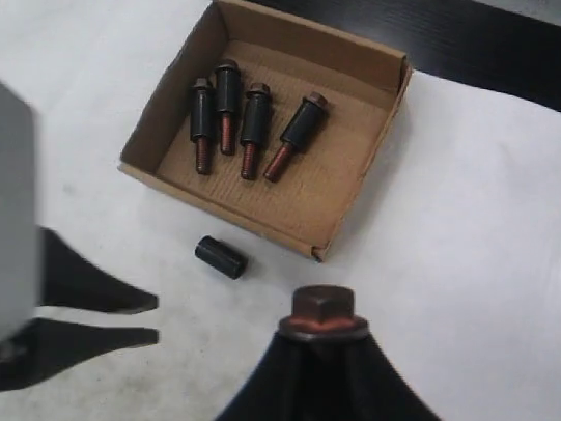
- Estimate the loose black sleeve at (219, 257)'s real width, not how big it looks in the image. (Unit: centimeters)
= 1.9
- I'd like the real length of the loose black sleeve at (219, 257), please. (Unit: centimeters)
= 3.8
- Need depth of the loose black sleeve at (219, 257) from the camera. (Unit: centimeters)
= 35.2
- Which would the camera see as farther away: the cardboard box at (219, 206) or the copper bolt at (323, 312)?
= cardboard box
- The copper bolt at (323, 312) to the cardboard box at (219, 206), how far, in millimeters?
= 245
